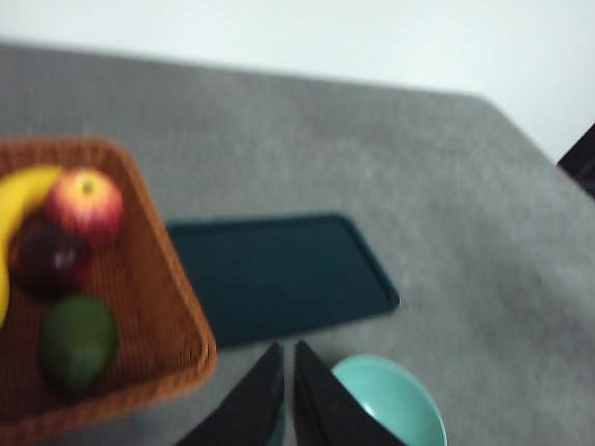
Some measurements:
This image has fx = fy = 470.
approach-axis distance from the gripper tips to the avocado - 19.4 cm
jaw tip to the brown woven basket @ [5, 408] distance - 32.1 cm
left or right from the fingertips to the yellow banana - left
tool tip to the yellow banana along axis - 30.2 cm
